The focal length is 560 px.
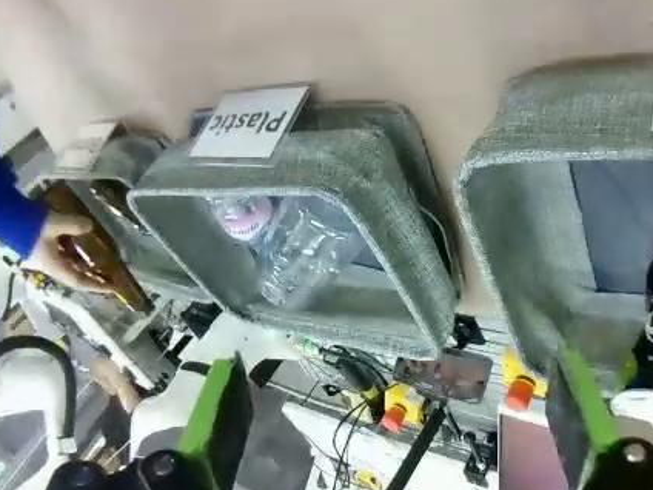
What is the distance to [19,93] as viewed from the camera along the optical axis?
85.0 centimetres

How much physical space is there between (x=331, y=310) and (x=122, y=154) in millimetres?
315

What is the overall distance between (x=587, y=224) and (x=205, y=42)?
1.196 ft

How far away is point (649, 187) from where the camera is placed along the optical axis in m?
0.320

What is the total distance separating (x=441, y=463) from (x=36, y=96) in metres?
0.985

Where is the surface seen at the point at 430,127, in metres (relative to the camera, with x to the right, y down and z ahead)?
(0.077, -0.088, 0.406)

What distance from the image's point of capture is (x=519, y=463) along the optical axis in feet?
2.793

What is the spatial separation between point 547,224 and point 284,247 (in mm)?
310

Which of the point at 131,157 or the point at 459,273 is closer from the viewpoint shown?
the point at 459,273

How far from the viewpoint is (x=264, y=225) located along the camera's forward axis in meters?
0.582

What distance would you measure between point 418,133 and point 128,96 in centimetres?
39.0

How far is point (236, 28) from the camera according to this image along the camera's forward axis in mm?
448

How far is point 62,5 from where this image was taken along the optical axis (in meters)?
0.578

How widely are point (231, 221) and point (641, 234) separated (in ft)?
1.270

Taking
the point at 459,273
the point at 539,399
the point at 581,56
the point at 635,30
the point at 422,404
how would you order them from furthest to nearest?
the point at 422,404, the point at 539,399, the point at 459,273, the point at 581,56, the point at 635,30

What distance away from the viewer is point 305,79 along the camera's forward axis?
0.445 m

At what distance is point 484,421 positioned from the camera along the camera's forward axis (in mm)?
955

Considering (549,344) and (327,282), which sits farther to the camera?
(327,282)

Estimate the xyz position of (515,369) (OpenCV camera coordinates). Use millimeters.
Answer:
(257, 173, 727)

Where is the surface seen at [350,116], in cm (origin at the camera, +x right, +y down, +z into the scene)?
(1.8, -10.0, 42.7)

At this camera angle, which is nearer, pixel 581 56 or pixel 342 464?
pixel 581 56

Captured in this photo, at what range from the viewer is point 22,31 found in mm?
687

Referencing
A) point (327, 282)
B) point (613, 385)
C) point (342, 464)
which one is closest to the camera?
point (613, 385)
